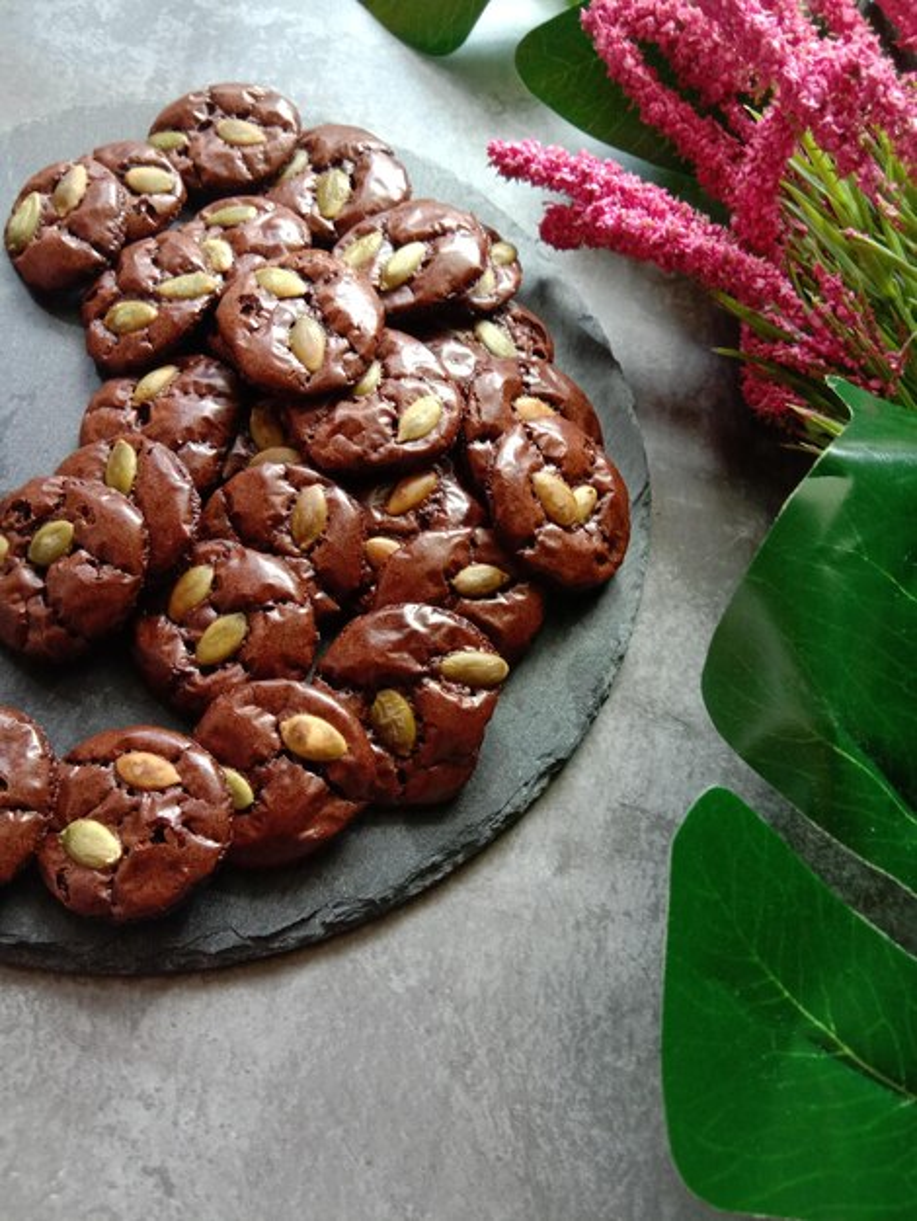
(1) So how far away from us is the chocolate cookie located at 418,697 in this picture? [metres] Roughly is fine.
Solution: around 0.50 m
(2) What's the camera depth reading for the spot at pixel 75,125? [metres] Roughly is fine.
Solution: around 0.60 m
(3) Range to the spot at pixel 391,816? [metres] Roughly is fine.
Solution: around 0.51 m
